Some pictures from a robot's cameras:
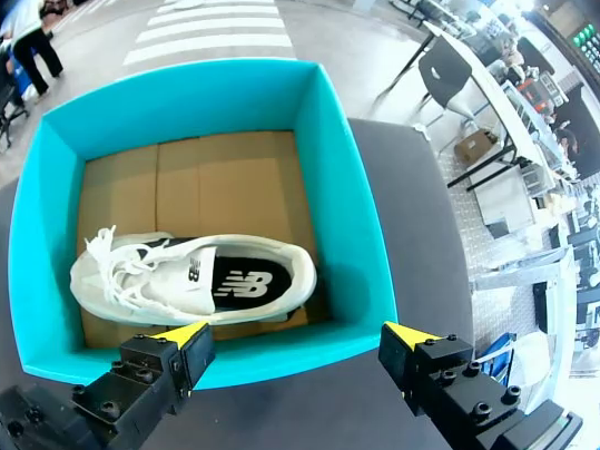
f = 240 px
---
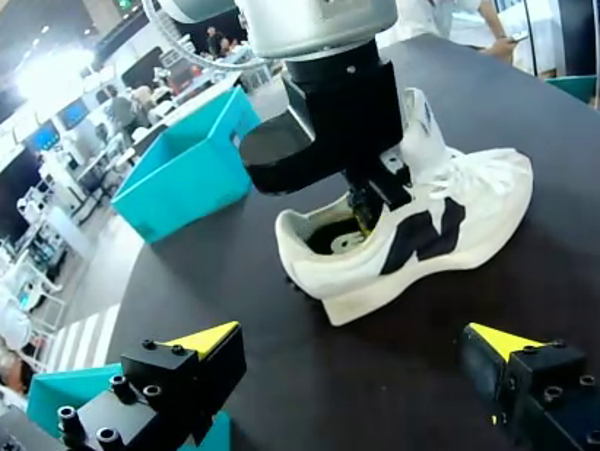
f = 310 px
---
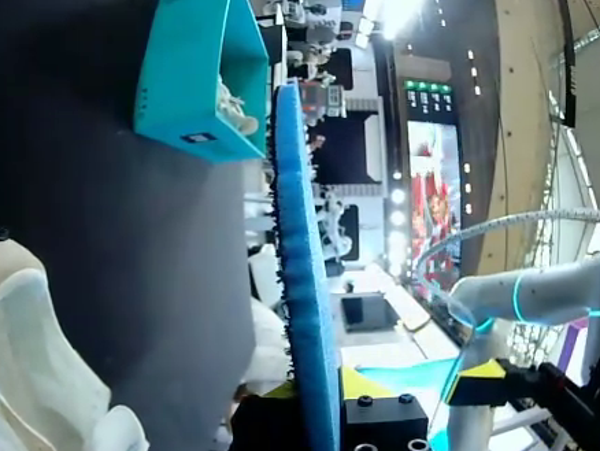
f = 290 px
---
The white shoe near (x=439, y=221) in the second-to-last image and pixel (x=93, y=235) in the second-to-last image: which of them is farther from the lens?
Pixel (x=93, y=235) in the second-to-last image

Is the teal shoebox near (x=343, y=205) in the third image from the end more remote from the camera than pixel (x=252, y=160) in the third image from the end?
No

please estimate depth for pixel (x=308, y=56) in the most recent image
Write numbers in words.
Five thousand nine hundred thirty-five millimetres

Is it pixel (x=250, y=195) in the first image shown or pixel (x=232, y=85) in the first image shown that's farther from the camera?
Pixel (x=250, y=195) in the first image shown

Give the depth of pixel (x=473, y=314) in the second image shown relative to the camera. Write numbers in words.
Two hundred forty-four millimetres

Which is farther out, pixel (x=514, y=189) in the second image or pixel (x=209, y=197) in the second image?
Pixel (x=209, y=197) in the second image

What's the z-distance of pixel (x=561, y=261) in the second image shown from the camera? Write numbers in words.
Two hundred twenty-one millimetres

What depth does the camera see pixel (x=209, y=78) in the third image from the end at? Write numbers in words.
Two hundred sixteen millimetres

